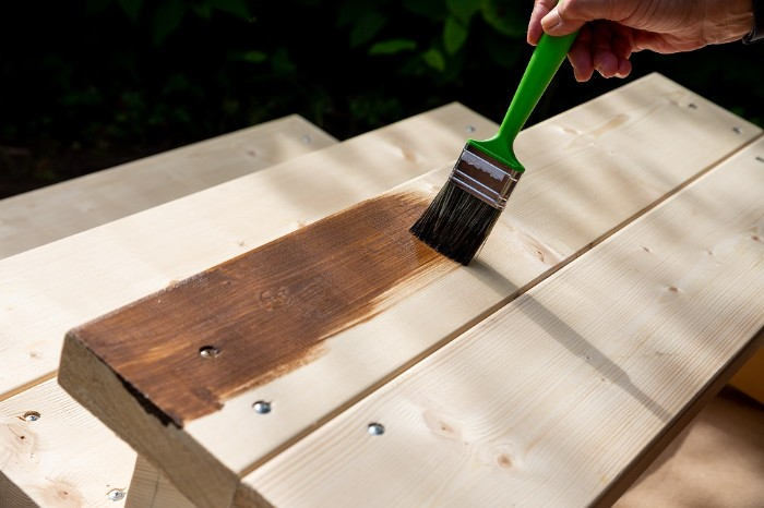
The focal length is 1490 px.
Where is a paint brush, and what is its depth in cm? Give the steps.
Pixel: (488, 167)
Edge pixels: (440, 252), (571, 34)
Apparent size = √((571 - 440)² + (252 - 34)²) = 254 px
True size ≈ 18.1 cm
Depth = focal length × true size / apparent size = 1490 × 18.1 / 254 = 106.2 cm
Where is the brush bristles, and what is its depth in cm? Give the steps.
Pixel: (456, 224)
Edge pixels: (412, 232), (500, 214)
Apparent size = √((500 - 412)² + (232 - 214)²) = 90 px
True size ≈ 6.4 cm
Depth = focal length × true size / apparent size = 1490 × 6.4 / 90 = 106.0 cm
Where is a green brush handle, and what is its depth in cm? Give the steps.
Pixel: (527, 96)
Edge pixels: (496, 157), (574, 32)
Apparent size = √((574 - 496)² + (157 - 32)²) = 147 px
True size ≈ 10.5 cm
Depth = focal length × true size / apparent size = 1490 × 10.5 / 147 = 106.4 cm
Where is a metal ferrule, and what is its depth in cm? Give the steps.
Pixel: (485, 177)
Edge pixels: (457, 160), (511, 193)
Apparent size = √((511 - 457)² + (193 - 160)²) = 63 px
True size ≈ 4.5 cm
Depth = focal length × true size / apparent size = 1490 × 4.5 / 63 = 106.4 cm
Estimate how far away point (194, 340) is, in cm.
90.5
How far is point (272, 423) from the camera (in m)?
0.875
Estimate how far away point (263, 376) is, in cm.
89.9
